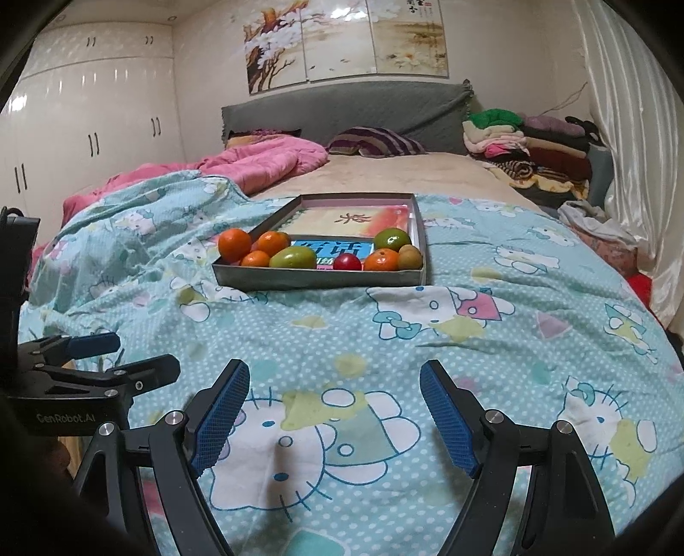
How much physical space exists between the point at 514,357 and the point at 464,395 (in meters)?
0.112

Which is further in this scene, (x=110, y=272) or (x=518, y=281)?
(x=110, y=272)

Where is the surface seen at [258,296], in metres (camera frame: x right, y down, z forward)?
(-0.083, 0.003, 0.268)

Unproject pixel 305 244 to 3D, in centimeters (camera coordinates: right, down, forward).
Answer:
(-4.4, -6.8, 36.3)

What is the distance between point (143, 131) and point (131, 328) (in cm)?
281.7

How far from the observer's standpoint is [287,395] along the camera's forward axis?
0.541 ft

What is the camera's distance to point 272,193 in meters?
0.694

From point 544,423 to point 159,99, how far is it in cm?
338.4

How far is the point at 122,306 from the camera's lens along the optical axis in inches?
10.68

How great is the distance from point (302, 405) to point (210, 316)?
13.3cm

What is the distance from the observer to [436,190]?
1.990ft

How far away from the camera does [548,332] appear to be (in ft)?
0.549

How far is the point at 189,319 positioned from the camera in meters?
0.223

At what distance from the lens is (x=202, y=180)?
565 mm

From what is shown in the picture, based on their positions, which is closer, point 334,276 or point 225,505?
point 225,505

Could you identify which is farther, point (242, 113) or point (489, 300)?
point (242, 113)

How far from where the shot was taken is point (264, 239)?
30.8cm
